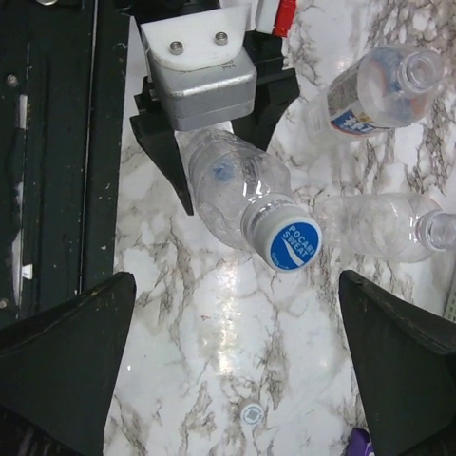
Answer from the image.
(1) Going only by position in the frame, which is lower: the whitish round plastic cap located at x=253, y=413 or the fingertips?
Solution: the whitish round plastic cap located at x=253, y=413
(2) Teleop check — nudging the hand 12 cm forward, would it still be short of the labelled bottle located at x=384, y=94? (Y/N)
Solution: Y
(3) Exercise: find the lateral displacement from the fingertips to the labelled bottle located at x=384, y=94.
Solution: right: 4.6 in
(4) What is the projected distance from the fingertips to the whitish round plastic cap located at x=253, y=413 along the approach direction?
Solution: 1.6 in
